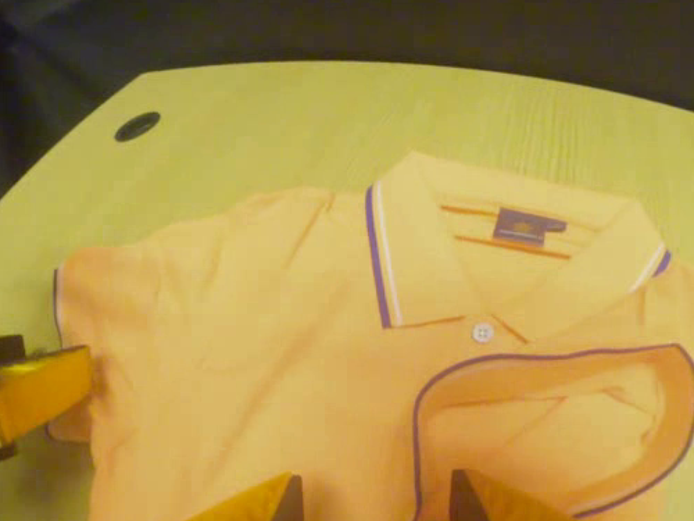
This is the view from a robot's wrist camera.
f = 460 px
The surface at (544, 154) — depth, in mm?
306 millimeters
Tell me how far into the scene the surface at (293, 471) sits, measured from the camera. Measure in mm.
175 millimeters
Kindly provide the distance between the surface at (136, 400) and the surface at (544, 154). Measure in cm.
33.2 centimeters
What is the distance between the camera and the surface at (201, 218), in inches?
12.2 inches
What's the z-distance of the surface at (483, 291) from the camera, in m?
0.230 meters
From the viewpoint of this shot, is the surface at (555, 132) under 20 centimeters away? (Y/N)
N
